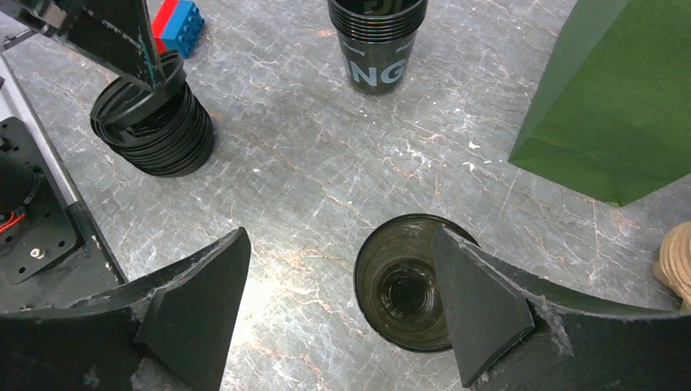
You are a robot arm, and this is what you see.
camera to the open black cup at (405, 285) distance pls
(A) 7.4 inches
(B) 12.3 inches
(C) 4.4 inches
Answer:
B
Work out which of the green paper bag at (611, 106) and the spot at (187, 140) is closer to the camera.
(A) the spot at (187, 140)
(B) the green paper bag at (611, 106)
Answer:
B
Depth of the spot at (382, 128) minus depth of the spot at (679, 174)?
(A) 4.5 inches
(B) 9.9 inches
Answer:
A
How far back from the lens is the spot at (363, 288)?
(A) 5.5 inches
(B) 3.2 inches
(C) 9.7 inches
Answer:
C
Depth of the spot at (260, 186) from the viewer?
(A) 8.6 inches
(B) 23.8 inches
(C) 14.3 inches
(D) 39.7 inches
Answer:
C
